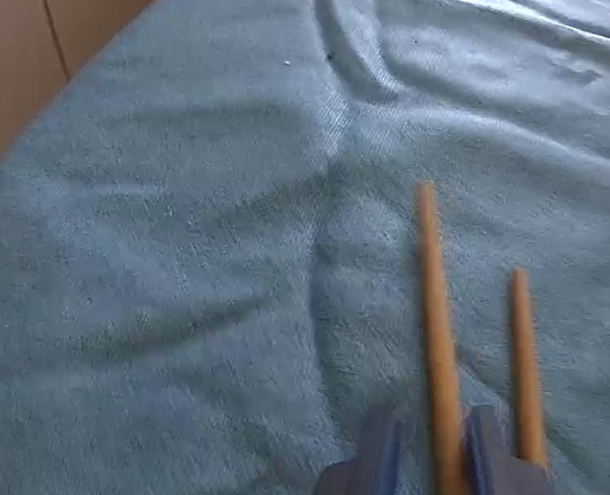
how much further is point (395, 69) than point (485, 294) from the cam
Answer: ~65 mm
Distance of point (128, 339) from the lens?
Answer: ~141 mm
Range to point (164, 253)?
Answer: ~158 mm
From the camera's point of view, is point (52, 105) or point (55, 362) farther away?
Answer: point (52, 105)
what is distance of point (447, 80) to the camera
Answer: ~208 mm
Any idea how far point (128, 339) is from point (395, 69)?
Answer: ~156 mm
